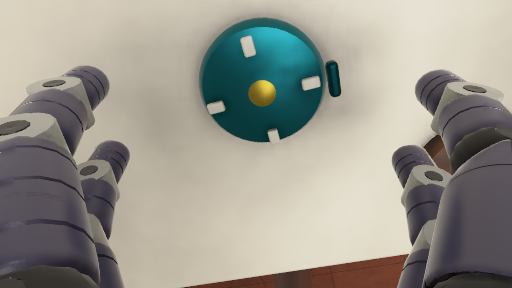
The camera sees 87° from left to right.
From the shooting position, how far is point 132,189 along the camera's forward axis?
0.36m

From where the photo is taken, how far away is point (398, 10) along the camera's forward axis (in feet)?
0.78

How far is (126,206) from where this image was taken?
1.222 feet

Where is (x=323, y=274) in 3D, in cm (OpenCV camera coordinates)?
(43.6, 84.3, 175.3)

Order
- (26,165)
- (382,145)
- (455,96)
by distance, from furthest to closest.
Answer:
(382,145) → (455,96) → (26,165)

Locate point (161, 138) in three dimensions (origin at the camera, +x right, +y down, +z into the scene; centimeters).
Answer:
(-10.9, -0.6, 31.3)

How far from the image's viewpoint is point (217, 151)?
321 millimetres

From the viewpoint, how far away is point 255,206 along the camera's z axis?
36.8 cm

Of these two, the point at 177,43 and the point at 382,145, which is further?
the point at 382,145

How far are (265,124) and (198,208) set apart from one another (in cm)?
17.2

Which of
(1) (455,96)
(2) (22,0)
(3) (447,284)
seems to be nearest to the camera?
(3) (447,284)

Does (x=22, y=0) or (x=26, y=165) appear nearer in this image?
(x=26, y=165)

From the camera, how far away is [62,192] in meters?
0.08

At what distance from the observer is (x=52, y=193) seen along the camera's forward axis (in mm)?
76

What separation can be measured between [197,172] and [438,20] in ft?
0.96

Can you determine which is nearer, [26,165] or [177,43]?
[26,165]

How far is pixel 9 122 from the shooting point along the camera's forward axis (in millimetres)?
105

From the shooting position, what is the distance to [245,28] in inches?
9.06

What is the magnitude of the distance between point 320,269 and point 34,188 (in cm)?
188.8

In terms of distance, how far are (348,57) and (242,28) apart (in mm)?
106

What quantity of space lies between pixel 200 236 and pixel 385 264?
167.5cm

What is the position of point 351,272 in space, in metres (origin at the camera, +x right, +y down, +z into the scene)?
(0.611, 0.822, 1.736)

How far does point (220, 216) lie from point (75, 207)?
1.025ft
